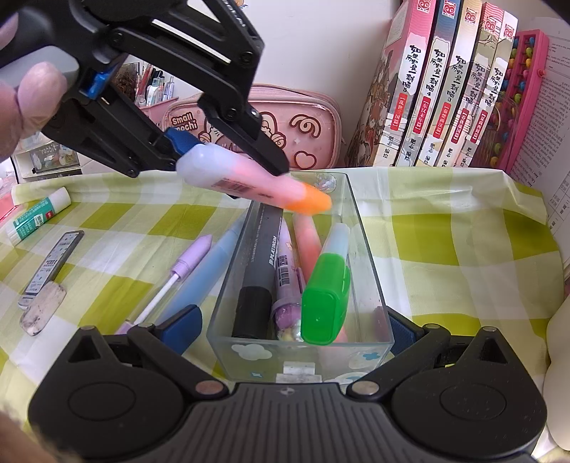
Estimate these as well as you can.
Question: How much is the distance from the surface at [425, 70] to the surface at [98, 269], in centimetres?
Answer: approximately 31.0 cm

Question: So how far away from us is the surface at [224, 223] in this picture, in centimetres?
Answer: approximately 23.7 cm

Question: From where this photo was taken, how far away is the surface at [108, 191], in centimetres?
Answer: approximately 28.2 cm

Question: Looking at this photo, is the surface at [98, 269] or the surface at [211, 311] farther from where the picture was taken?
Answer: the surface at [98, 269]

Question: I want to know how far the surface at [425, 70] is from the camera. Measure in centimetres.
Answer: approximately 14.7 cm

Question: What's the depth of the surface at [469, 78] in this frame, in centimetres?
Answer: approximately 13.7 cm

Question: How much distance lies between the surface at [108, 191] and the surface at [224, 223], point to point, in centimetres?
Answer: approximately 18.7 cm

Question: Compute the depth of the surface at [107, 325] in camera coordinates. Measure in centimetres.
Answer: approximately 14.4 cm

